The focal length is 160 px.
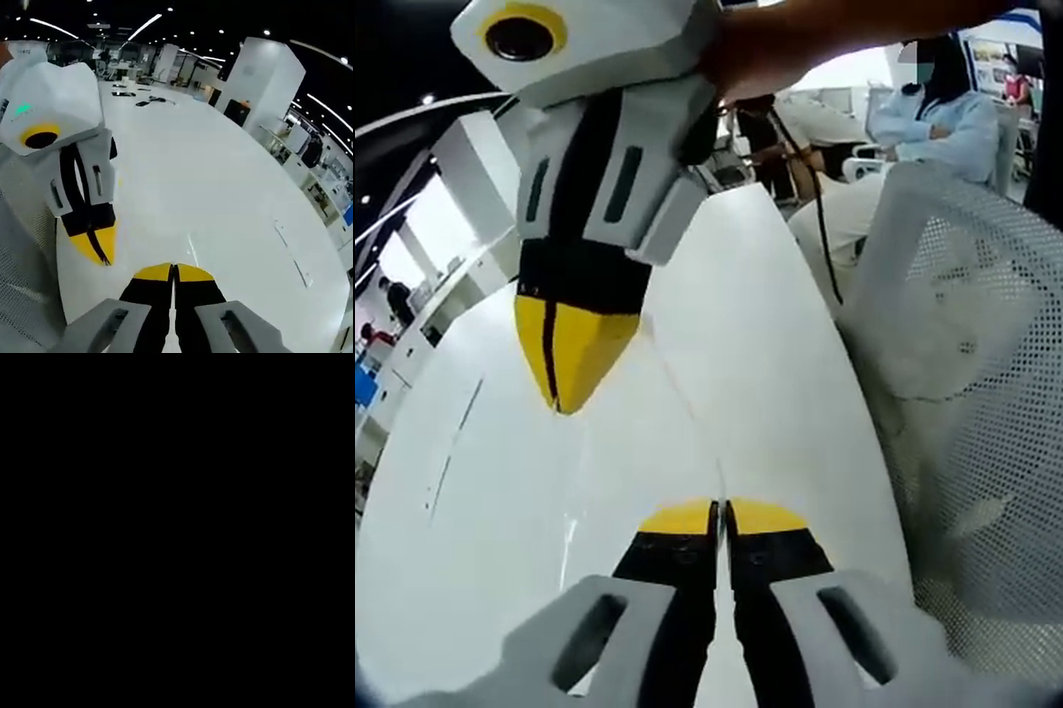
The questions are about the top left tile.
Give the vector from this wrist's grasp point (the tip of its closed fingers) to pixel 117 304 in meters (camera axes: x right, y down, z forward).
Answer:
(-0.034, -0.009, -0.075)

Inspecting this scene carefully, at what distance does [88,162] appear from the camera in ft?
0.390

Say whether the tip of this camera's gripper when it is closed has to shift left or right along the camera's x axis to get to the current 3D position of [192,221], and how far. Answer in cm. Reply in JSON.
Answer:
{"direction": "right", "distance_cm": 3.0}

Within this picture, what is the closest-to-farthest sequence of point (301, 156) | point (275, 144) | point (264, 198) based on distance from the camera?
point (264, 198) < point (301, 156) < point (275, 144)

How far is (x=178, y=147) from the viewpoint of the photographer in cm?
56.4

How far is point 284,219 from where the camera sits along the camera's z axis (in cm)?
47.1

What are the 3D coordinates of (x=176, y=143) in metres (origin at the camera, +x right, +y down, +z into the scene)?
(0.002, -0.129, 0.587)

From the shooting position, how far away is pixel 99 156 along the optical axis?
0.398 ft

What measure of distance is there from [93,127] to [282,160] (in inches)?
137.98

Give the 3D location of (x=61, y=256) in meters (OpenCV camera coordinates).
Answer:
(-0.190, 0.127, 0.178)

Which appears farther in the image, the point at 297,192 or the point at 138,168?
the point at 297,192

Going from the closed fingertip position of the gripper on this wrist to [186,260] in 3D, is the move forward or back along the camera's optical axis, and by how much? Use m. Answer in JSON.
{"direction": "forward", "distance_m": 0.136}

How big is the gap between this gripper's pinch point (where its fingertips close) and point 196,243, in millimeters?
189

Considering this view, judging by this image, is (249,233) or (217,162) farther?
(217,162)

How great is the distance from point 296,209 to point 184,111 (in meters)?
0.892

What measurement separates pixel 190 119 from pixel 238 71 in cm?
243.4

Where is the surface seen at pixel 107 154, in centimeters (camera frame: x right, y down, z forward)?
(-5.9, -2.0, 12.3)

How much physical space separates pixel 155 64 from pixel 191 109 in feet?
17.100

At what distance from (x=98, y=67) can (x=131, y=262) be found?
527.0 cm

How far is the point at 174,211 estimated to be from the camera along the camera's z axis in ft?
1.109

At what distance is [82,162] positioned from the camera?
0.118m

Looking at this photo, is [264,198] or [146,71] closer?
[264,198]

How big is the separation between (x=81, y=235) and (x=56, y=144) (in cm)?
9.1

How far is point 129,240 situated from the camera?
0.251 meters

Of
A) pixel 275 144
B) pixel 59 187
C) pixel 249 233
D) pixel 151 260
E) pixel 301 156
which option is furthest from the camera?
pixel 275 144

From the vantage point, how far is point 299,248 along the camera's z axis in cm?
38.1

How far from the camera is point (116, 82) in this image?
1222 millimetres
